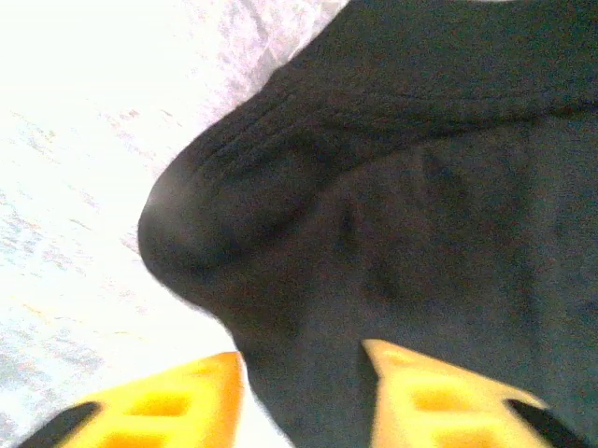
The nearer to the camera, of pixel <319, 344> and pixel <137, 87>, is pixel <137, 87>.
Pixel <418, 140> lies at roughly 10.1 cm from the camera.
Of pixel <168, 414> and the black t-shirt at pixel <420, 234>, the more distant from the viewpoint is the black t-shirt at pixel <420, 234>.
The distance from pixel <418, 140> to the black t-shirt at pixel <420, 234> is 2.7 cm.
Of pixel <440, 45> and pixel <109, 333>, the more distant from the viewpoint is pixel <109, 333>.
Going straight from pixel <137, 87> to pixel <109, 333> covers 7.9 cm.
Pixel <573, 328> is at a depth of 12.2 cm.
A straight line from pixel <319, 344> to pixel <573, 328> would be 8.5 cm long.
